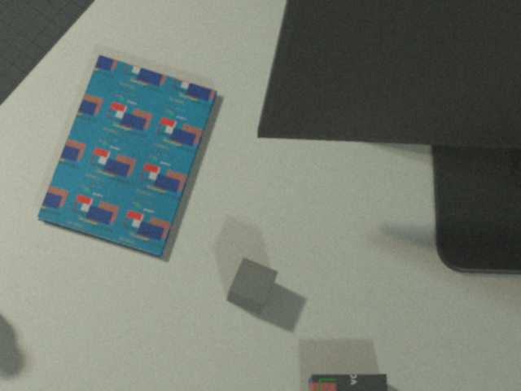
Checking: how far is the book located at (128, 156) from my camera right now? The estimated depth of the book located at (128, 156) from the camera is 1.23 meters.
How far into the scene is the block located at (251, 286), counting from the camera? Measured from the camera, the block located at (251, 286) is 1.17 meters away.
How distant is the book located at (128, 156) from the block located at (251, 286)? The straight-line distance between the block located at (251, 286) and the book located at (128, 156) is 0.18 meters.
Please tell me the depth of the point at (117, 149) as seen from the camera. Seen from the camera, the point at (117, 149) lies at a depth of 1.24 meters.
